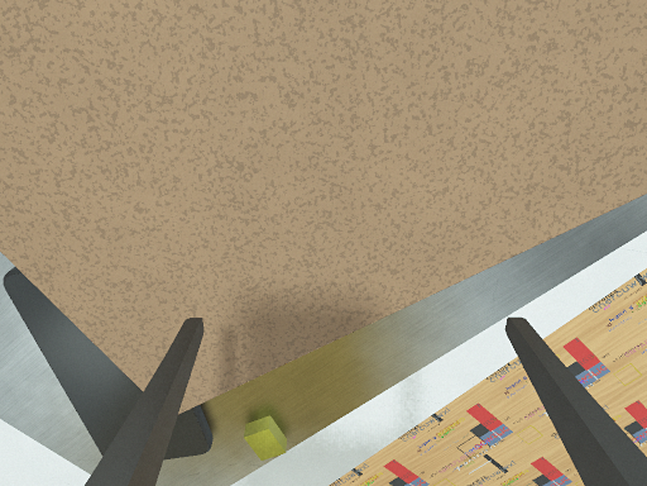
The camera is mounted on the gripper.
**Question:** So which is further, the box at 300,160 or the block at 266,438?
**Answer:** The block.

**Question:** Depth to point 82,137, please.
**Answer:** ~5.8 inches.

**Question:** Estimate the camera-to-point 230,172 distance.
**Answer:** ~6.0 inches.

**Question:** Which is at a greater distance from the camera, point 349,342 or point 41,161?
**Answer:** Point 349,342.

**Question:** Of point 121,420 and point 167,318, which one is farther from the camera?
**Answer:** Point 121,420.

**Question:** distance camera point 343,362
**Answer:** ~11.0 inches.

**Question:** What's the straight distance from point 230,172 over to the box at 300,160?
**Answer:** ~0.9 inches.

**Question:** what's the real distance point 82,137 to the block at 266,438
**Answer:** ~8.6 inches.

